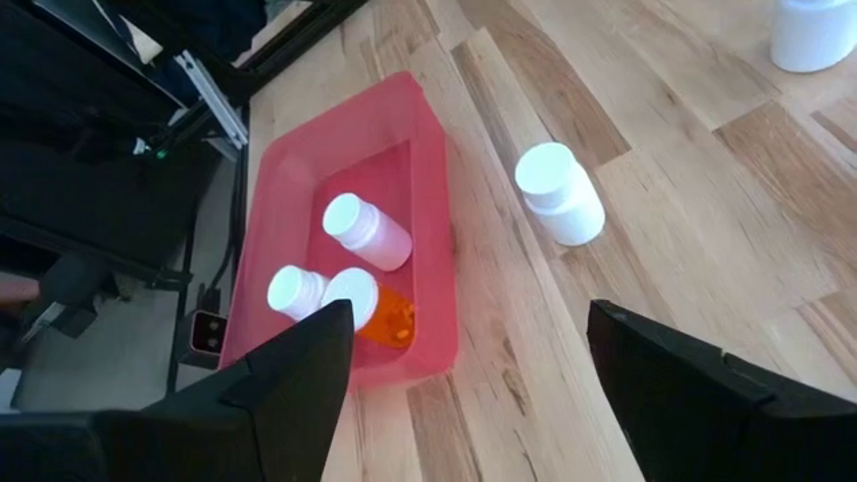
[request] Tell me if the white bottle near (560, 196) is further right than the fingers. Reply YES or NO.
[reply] YES.
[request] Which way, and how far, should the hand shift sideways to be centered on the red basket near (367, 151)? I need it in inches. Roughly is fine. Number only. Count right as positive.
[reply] -3
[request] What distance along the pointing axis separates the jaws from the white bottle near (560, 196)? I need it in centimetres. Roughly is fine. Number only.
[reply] 15
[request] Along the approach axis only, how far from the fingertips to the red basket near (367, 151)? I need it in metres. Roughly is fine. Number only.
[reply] 0.36
